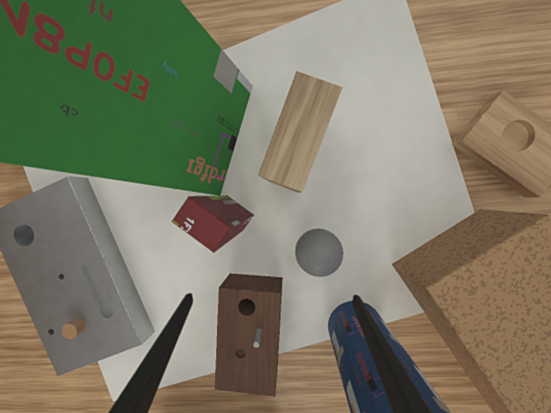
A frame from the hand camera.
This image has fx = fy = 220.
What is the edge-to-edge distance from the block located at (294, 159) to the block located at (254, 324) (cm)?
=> 9
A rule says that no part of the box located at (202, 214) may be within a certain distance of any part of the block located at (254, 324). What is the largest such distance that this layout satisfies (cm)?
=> 5
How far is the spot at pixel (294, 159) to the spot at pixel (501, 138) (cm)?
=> 19
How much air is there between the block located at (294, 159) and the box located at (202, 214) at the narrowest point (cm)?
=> 4
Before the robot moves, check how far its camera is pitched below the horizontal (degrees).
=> 85
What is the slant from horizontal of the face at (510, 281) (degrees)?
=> 0
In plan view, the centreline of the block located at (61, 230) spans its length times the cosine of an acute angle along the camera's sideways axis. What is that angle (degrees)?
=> 67
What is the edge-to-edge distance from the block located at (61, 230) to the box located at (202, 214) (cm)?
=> 12
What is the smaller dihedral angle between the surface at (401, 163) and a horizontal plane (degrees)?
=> 0
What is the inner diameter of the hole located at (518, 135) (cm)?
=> 3
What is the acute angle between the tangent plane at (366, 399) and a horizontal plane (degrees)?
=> 90
